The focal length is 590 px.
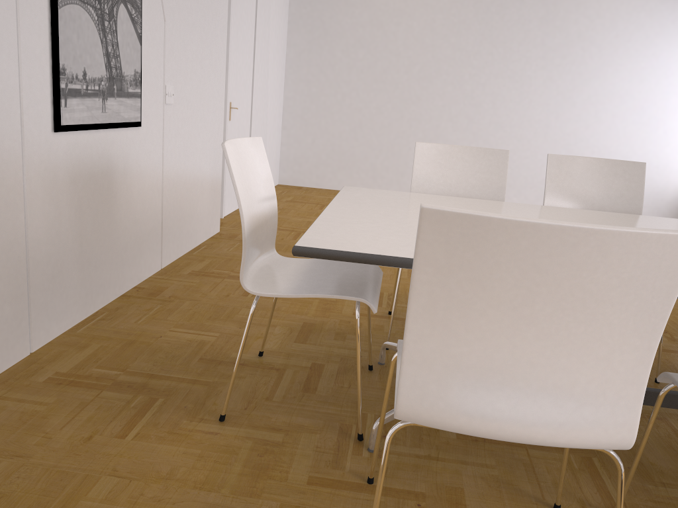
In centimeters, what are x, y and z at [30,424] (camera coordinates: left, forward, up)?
(99, 189, -59)

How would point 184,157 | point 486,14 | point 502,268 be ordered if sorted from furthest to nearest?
point 486,14
point 184,157
point 502,268

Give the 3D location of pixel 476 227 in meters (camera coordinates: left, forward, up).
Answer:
(-0.23, 1.00, 0.02)

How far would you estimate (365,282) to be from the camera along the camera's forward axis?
2.06m

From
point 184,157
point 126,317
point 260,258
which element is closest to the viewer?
point 260,258

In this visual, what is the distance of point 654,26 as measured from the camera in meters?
6.70

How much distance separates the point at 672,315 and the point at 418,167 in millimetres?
1917

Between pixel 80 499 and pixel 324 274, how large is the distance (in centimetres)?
102

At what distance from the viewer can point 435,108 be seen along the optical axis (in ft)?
23.5

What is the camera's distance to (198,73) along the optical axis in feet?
12.8

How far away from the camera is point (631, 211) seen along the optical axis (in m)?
2.88

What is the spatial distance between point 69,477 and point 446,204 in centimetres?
162

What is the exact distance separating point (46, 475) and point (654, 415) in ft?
5.48

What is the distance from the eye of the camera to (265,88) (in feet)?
21.1

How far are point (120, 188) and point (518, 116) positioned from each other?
17.7 feet

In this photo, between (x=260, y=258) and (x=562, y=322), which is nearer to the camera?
(x=562, y=322)

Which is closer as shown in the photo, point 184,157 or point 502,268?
point 502,268

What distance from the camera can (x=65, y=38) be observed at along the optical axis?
2345mm

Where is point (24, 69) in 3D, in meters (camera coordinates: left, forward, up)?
(1.15, 2.15, 0.63)

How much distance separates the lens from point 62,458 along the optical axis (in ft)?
5.68

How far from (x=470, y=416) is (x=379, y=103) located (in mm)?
6426

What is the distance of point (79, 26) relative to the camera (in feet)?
7.97

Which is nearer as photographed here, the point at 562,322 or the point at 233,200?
the point at 562,322
